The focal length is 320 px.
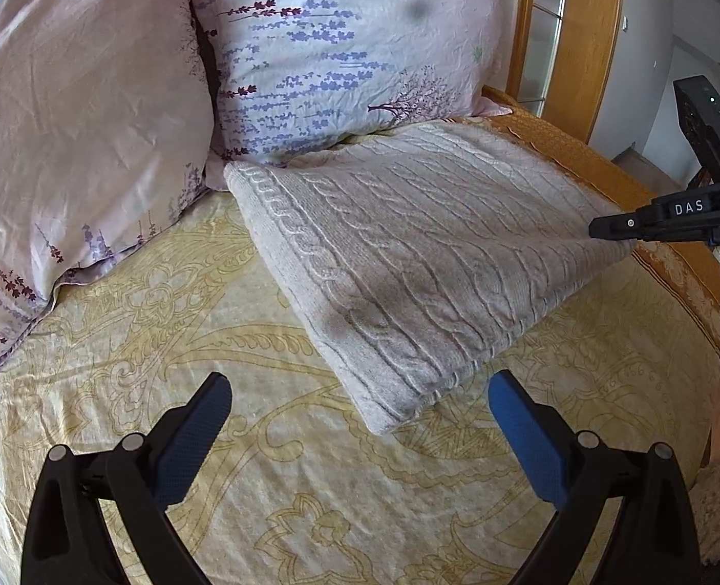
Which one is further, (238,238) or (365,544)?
(238,238)

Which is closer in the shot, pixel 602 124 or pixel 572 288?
pixel 572 288

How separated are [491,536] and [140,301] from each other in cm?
28.4

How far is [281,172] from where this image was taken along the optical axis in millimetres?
219

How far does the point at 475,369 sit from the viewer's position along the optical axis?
0.496 feet

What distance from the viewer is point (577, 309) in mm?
200

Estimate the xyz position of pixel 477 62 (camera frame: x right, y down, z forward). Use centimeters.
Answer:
(15.3, -29.9, 30.9)

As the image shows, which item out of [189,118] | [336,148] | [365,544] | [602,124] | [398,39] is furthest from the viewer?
[602,124]

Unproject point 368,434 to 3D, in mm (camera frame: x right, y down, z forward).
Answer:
(4, 73, 151)

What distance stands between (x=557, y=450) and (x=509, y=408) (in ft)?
0.100

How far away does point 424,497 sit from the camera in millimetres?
130

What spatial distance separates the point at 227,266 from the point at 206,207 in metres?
0.096

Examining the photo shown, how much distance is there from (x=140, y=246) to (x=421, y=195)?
10.19 inches

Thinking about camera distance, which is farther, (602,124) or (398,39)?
(602,124)

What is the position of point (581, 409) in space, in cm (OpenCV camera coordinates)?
(13.9, 7.4, 15.1)

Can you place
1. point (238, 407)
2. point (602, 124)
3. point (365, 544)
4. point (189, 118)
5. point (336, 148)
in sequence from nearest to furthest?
point (365, 544), point (238, 407), point (189, 118), point (336, 148), point (602, 124)

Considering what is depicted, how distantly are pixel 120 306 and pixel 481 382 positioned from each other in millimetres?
274

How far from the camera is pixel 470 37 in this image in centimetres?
27.2

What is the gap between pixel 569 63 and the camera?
0.948 m

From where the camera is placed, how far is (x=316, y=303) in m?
0.151

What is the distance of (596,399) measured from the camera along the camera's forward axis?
0.506 ft

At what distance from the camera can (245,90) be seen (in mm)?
242

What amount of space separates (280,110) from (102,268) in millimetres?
235
